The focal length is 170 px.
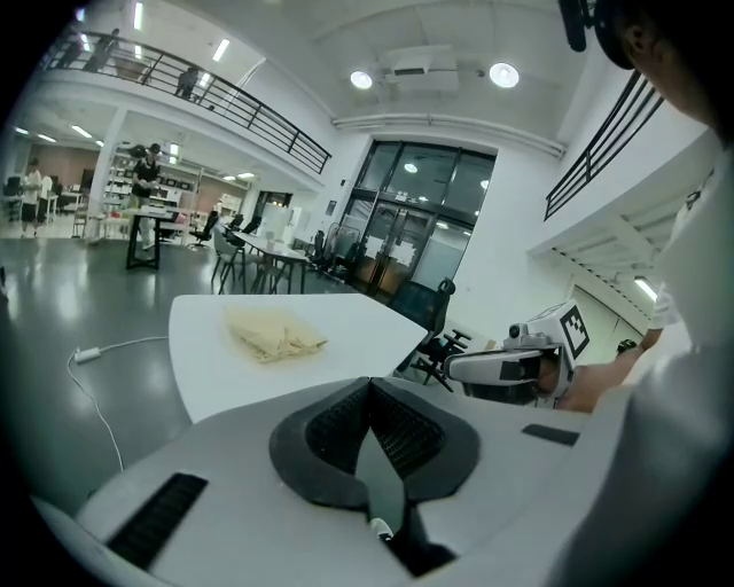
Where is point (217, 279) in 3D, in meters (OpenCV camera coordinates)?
(-2.296, -0.199, 2.136)

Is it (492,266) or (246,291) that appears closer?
(246,291)

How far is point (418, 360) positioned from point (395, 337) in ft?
5.825

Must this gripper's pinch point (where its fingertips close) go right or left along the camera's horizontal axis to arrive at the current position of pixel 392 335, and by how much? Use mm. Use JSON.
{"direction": "right", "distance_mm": 112}

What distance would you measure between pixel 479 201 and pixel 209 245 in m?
6.725

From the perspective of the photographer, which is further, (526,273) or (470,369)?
(526,273)

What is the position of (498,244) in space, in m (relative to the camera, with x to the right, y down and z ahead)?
(2.645, -0.973, 3.001)

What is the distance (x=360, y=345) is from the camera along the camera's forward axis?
63.3 centimetres

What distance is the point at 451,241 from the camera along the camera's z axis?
3.782m

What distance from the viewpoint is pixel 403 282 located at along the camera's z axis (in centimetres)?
175.9

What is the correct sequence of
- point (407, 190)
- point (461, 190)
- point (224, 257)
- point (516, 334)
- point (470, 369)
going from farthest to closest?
point (407, 190), point (461, 190), point (224, 257), point (516, 334), point (470, 369)

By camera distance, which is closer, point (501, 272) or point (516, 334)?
point (516, 334)

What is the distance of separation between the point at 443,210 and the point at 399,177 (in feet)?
5.608

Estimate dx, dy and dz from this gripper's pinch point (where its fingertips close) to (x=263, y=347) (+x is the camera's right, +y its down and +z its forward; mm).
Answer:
(-262, 81, 259)

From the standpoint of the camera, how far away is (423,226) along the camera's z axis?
13.089 ft

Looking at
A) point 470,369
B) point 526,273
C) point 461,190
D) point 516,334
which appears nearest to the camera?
point 470,369

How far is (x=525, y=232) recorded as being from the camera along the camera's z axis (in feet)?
8.881

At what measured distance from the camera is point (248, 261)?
203.8 cm

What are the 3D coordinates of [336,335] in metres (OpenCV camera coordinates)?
(-0.121, 0.162, 0.632)

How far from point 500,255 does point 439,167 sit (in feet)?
9.075

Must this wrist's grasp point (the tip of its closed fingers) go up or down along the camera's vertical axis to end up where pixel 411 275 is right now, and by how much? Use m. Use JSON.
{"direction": "up", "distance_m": 0.459}

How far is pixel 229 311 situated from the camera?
0.473m

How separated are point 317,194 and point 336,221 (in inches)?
52.07

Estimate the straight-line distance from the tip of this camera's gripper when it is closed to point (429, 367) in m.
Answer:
2.397

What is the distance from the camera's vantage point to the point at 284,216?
526.3 centimetres

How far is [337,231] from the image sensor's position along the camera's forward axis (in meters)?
4.775

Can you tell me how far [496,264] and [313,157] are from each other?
5.794 meters
